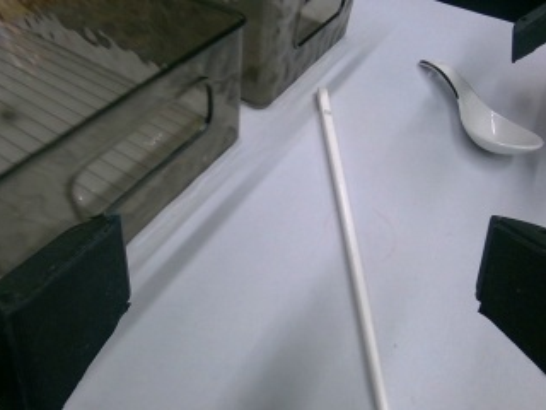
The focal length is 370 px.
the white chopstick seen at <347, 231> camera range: 20.1cm
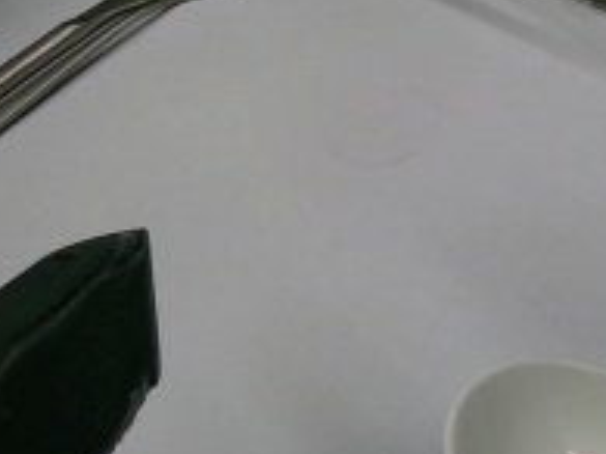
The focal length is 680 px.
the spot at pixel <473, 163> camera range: 20.1cm
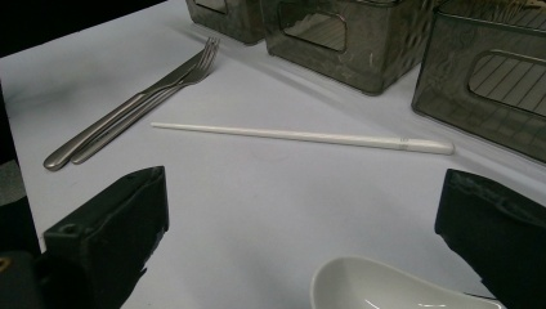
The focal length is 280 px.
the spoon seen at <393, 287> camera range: 12.9cm
